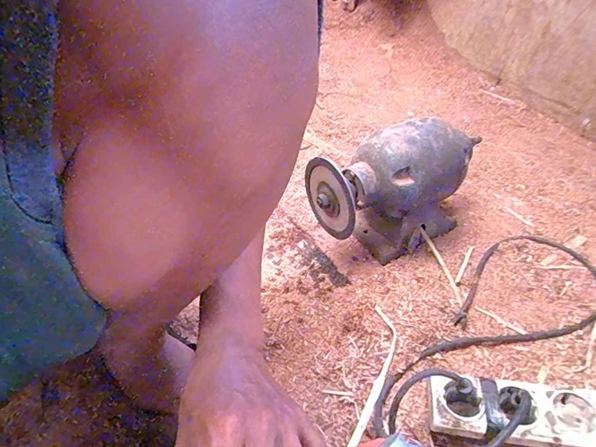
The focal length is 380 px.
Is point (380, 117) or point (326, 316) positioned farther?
point (380, 117)

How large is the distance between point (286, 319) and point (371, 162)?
0.26 m

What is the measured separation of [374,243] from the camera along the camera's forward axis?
2.166ft

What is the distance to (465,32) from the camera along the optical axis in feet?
4.99

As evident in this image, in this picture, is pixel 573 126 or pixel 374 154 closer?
pixel 374 154

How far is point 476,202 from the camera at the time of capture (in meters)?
0.78

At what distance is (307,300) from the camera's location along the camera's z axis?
57.7 centimetres

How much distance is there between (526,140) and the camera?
1.02 metres

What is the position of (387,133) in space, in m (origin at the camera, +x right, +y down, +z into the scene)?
(0.133, -0.134, 0.563)

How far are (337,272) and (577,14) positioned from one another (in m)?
1.07

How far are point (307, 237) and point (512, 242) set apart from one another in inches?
14.09

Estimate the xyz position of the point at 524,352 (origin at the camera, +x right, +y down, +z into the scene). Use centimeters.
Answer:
(30.1, 17.2, 50.4)

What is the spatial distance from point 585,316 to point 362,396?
1.168 feet

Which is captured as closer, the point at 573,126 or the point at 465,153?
the point at 465,153

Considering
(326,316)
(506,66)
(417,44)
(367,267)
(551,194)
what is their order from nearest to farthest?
(326,316) → (367,267) → (551,194) → (506,66) → (417,44)

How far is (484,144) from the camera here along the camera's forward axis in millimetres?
969

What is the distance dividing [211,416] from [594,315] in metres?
0.57

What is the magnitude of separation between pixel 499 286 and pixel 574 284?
11.0 centimetres

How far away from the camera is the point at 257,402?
0.26 m

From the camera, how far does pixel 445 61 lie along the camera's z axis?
56.37 inches

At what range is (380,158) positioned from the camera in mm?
558

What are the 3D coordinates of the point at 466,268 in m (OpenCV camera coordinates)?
(0.278, 0.073, 0.625)

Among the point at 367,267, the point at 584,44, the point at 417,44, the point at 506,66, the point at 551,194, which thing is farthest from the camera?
the point at 417,44
